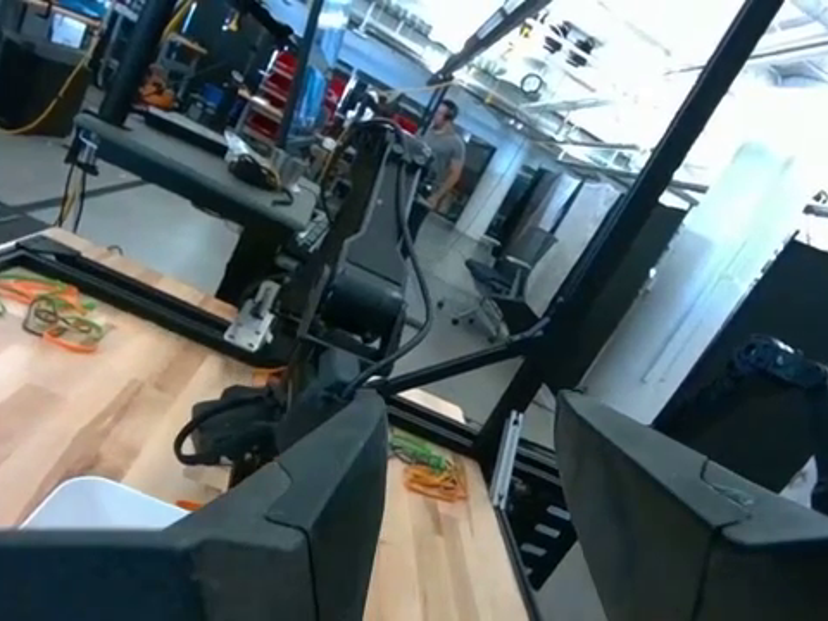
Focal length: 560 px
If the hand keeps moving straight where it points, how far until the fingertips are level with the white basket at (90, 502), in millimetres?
Approximately 225 mm
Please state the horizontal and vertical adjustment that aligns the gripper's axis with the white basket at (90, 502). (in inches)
Left by 9.6 in, down by 7.9 in
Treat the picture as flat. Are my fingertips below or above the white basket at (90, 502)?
Above
